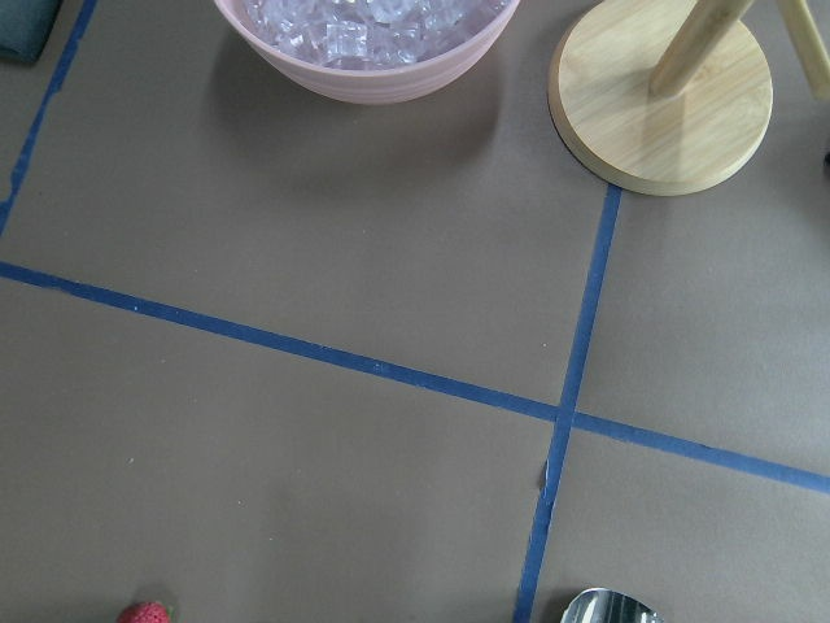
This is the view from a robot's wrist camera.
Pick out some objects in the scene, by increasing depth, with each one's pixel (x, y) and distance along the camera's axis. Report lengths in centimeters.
1. pink bowl: [410, 82], 33.9 cm
2. wooden mug rack: [651, 96], 40.1 cm

